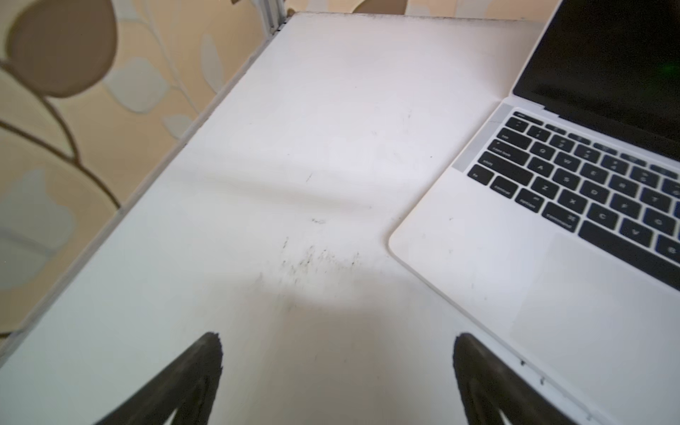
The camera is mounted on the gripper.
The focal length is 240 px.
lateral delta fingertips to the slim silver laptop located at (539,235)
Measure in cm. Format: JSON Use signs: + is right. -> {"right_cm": 14.1}
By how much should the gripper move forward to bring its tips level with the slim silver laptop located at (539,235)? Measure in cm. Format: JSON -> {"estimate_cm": 7.9}
